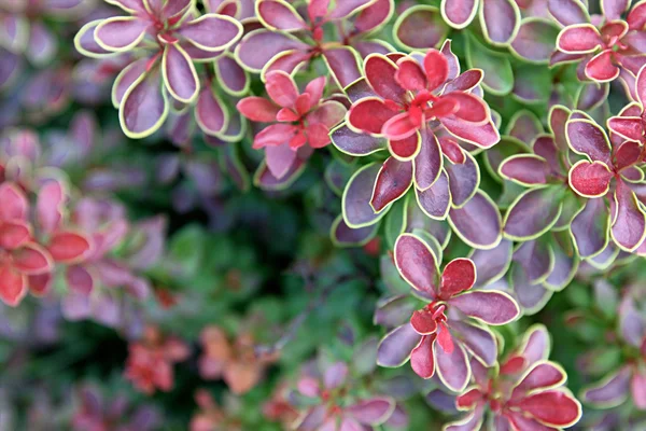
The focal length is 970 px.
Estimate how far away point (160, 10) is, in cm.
30.7
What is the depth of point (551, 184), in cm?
30.9
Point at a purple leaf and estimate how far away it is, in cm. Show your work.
Position in the image: (143, 106)
Edge pixels: (134, 137), (155, 69)
Apparent size = sqrt((155 - 134)**2 + (137 - 69)**2) = 71 px
True size ~ 2.3 cm
Distance = focal length * true size / apparent size = 970 * 2.3 / 71 = 31.4 cm
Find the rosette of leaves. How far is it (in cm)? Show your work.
Position in the image: (420, 142)
Edge pixels: (390, 54), (465, 241)
Apparent size = sqrt((465 - 390)**2 + (241 - 54)**2) = 201 px
True size ~ 5.8 cm
Distance = focal length * true size / apparent size = 970 * 5.8 / 201 = 28.0 cm
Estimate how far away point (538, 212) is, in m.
0.306
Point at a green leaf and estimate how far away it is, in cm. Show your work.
Position in the image: (490, 67)
Edge pixels: (467, 38), (509, 92)
Apparent size = sqrt((509 - 467)**2 + (92 - 38)**2) = 68 px
True size ~ 2.2 cm
Distance = focal length * true size / apparent size = 970 * 2.2 / 68 = 31.4 cm
